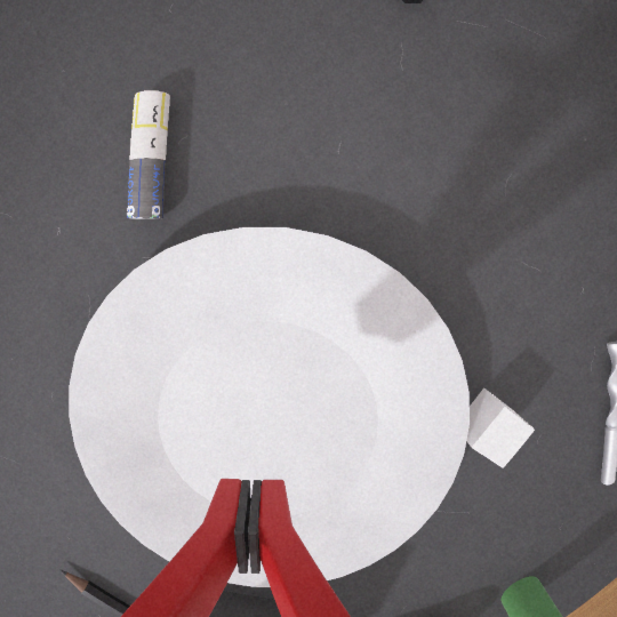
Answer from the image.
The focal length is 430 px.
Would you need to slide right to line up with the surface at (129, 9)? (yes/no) no
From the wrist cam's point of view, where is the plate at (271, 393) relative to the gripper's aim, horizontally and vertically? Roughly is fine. right 0 cm; up 1 cm
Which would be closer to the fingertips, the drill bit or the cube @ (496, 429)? the cube
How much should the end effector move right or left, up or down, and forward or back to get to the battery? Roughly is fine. left 4 cm; up 11 cm; forward 5 cm
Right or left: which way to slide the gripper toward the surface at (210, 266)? left
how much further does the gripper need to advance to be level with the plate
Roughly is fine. 6 cm
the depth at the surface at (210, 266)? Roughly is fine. 15 cm
